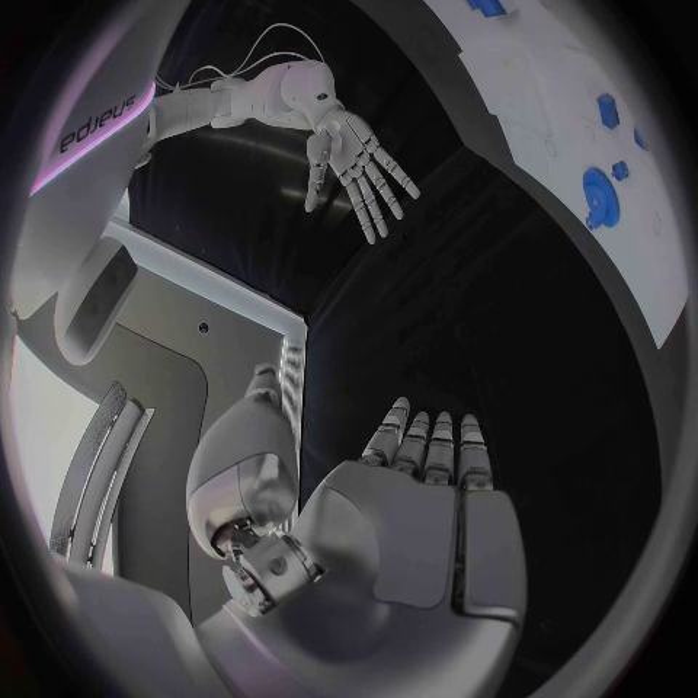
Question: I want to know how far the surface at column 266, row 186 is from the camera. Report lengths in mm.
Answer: 858

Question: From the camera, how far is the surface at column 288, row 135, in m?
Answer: 0.68

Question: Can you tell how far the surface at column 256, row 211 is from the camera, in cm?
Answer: 95

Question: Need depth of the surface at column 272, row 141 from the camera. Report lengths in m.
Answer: 0.68

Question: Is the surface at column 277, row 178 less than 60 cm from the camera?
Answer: No.

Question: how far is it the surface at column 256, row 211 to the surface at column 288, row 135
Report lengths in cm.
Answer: 40

